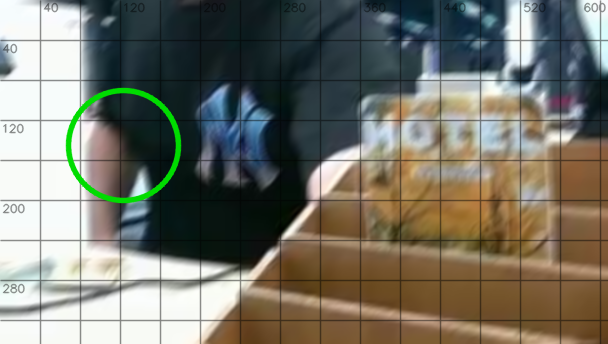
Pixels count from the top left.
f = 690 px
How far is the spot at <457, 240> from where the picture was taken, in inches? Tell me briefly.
The estimated depth of the spot at <457, 240> from the camera is 6.0 inches.
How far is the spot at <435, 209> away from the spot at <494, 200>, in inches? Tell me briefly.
distance from the spot at <435, 209> to the spot at <494, 200> is roughly 0.5 inches
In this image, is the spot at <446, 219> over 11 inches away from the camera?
No
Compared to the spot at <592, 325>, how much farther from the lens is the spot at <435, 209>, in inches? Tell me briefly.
The spot at <435, 209> is farther from the camera than the spot at <592, 325> by 1.0 inches.
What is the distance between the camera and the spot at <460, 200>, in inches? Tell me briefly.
The distance between the lens and the spot at <460, 200> is 5.9 inches.
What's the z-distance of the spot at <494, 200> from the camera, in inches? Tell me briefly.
The distance between the lens and the spot at <494, 200> is 5.8 inches.
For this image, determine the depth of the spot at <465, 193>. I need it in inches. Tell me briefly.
The spot at <465, 193> is at a depth of 5.9 inches.
